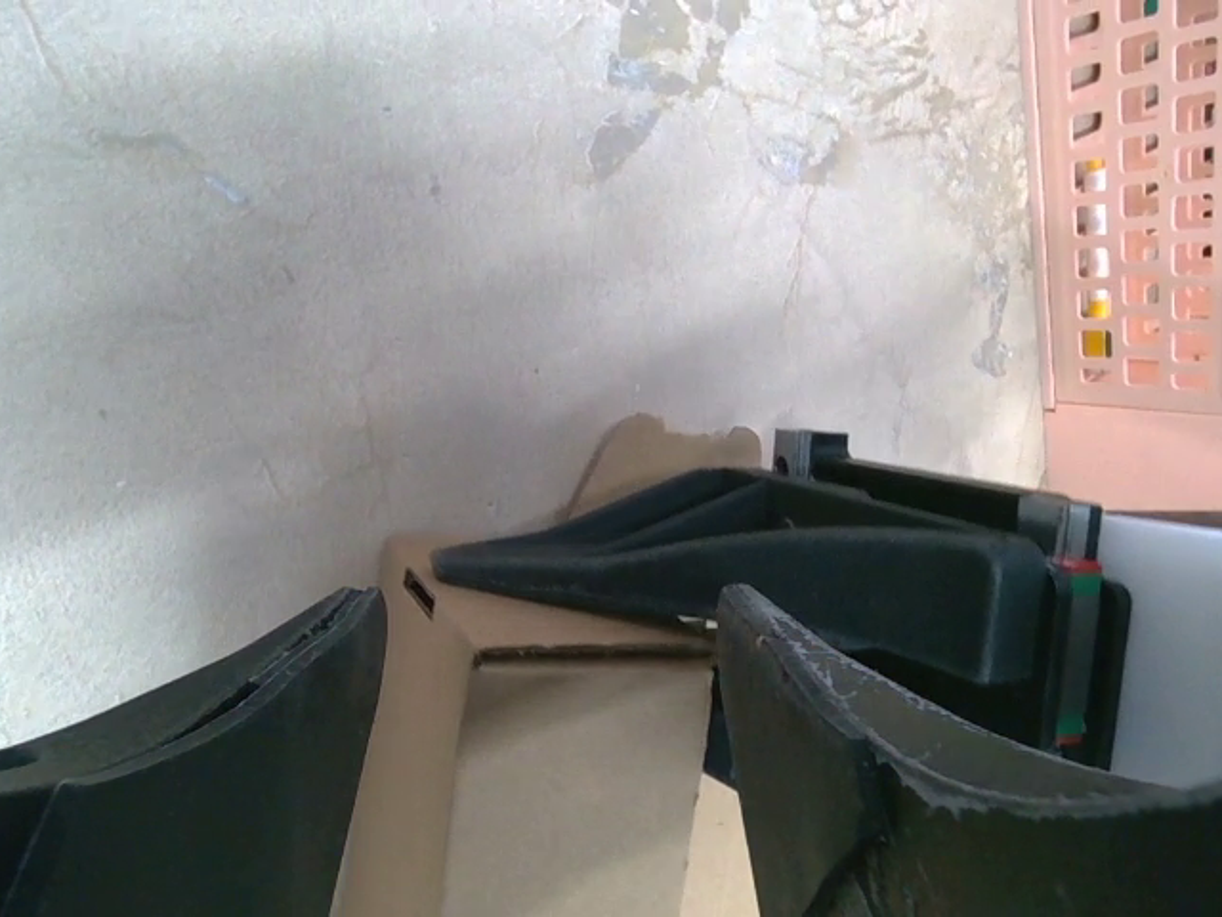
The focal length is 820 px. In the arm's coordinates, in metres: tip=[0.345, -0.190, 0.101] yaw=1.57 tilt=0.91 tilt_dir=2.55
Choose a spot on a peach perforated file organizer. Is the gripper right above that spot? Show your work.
Peach perforated file organizer: at (1211, 100)
Spot straight below the gripper: (363, 527)
Gap right in the picture ≈ 0.336 m
Gap up in the picture ≈ 0.156 m
Picture right, in the arm's axes = (cos(yaw), sin(yaw)) = (cos(1.57), sin(1.57)) = (0.001, 1.000)
Picture up, in the arm's axes = (-sin(yaw), cos(yaw)) = (-1.000, 0.001)
Move = gap right × picture right + gap up × picture up = 0.336 × (0.001, 1.000) + 0.156 × (-1.000, 0.001) = (-0.156, 0.336) m
Goal = tip + move = (0.345, -0.190) + (-0.156, 0.336) = (0.189, 0.146) m
Length of the move = √((-0.156)² + 0.336²) = 0.370 m
Lined up (within 0.02 m)? 0.370 ≥ 0.02, so no
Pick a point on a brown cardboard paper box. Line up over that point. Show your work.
Brown cardboard paper box: at (581, 765)
Spot straight below the gripper: (363, 527)
Gap right in the picture ≈ 0.005 m
Gap up in the picture ≈ -0.030 m
Picture right, in the arm's axes = (cos(yaw), sin(yaw)) = (cos(1.57), sin(1.57)) = (0.001, 1.000)
Picture up, in the arm's axes = (-sin(yaw), cos(yaw)) = (-1.000, 0.001)
Move = gap right × picture right + gap up × picture up = 0.005 × (0.001, 1.000) + (-0.030) × (-1.000, 0.001) = (0.030, 0.005) m
Goal = tip + move = (0.345, -0.190) + (0.030, 0.005) = (0.375, -0.185) m
Length of the move = √(0.030² + 0.005²) = 0.030 m
Already lined up (within 0.02 m)? 0.030 ≥ 0.02, so no
